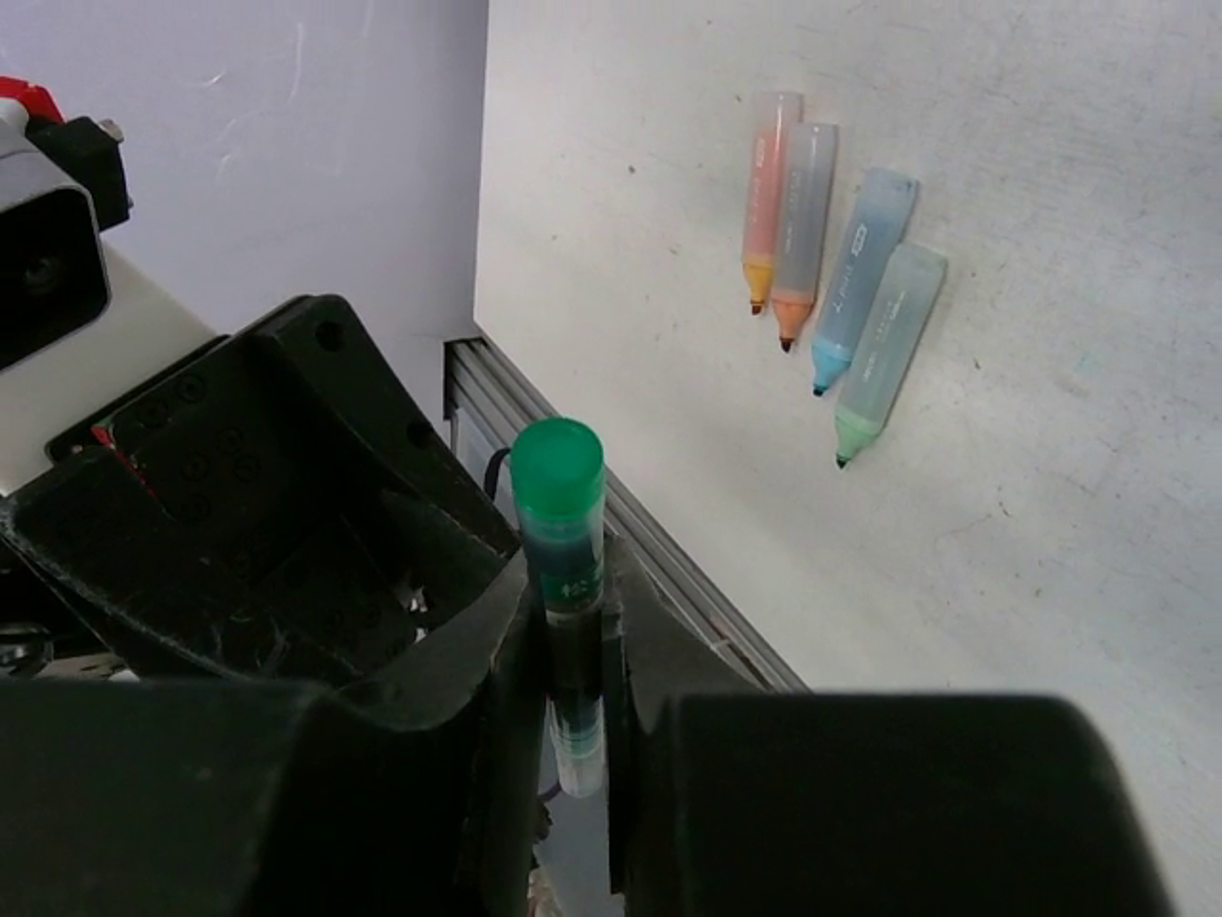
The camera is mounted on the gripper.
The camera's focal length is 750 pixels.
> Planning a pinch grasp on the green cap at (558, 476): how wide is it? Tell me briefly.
0.4 inches, roughly.
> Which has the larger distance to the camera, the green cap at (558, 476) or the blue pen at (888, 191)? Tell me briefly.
That's the blue pen.
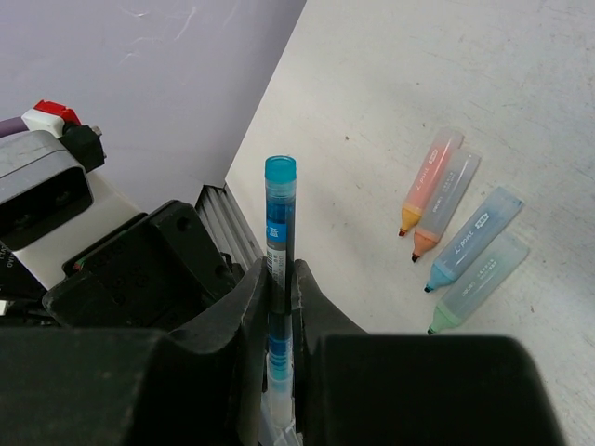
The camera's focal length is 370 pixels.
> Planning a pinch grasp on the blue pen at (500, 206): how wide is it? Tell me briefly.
0.9 inches, roughly.
